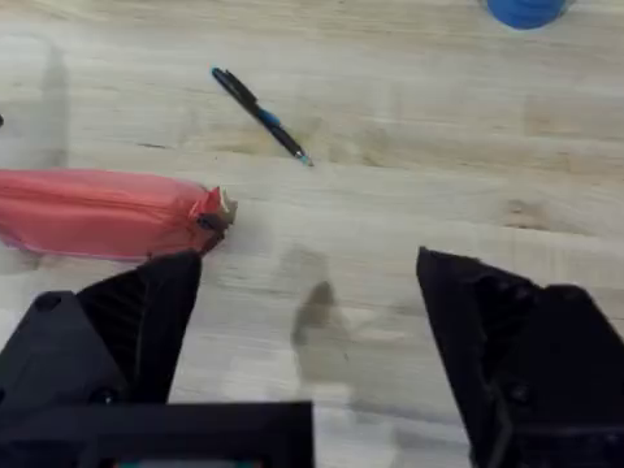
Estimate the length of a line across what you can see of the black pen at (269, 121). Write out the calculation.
True size ≈ 14.5 cm
Edge pixels: (215, 68), (312, 164)
Size in the image = √((312 − 215)² + (164 − 68)²) = 136 px
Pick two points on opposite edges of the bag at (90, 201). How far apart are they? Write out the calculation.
True size ≈ 8.2 cm
Edge pixels: (85, 255), (93, 169)
Size in the image = √((93 − 85)² + (255 − 169)²) = 86 px
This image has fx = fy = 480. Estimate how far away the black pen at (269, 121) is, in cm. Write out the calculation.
Depth = focal length × true size / size in the image = 480 × 14.5 / 136 = 51.2 cm
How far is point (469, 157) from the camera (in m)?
0.453
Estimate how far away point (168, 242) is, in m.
0.414
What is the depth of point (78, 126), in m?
0.500
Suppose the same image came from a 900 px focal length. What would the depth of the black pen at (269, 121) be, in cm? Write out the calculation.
Depth = focal length × true size / size in the image = 900 × 14.5 / 136 = 96.0 cm
